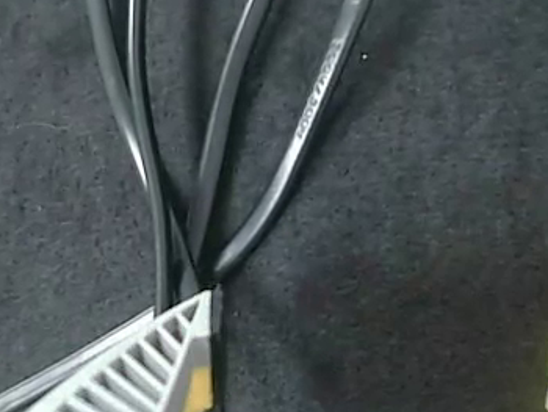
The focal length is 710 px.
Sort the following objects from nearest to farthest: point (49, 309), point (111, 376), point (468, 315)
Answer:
point (111, 376), point (468, 315), point (49, 309)

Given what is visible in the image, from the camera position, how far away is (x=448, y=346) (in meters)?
0.14

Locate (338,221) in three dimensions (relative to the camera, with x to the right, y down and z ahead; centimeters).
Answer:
(1.3, 0.3, 14.5)

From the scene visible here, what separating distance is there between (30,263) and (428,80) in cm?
9.8

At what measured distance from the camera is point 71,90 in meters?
0.17

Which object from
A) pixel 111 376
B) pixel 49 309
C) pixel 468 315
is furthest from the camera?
pixel 49 309

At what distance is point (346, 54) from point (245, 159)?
31 millimetres

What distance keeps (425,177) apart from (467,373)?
38 mm

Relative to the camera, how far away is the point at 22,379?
0.16 m

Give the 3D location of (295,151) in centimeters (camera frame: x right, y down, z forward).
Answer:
(0.4, -1.1, 14.6)

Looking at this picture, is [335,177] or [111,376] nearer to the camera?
[111,376]

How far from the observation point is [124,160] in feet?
0.53

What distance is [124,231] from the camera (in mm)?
159

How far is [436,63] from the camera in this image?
14.3cm

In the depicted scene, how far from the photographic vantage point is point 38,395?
0.16 m

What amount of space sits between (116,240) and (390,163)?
63 millimetres

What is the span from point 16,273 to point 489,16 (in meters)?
0.12

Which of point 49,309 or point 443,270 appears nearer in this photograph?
point 443,270

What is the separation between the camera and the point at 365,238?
0.471 ft

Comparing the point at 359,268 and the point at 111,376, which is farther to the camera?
the point at 359,268

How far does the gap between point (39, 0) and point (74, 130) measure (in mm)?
34

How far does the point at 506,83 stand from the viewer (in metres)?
0.14

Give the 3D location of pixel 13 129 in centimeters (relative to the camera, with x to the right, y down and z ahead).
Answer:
(-6.3, -1.8, 17.0)
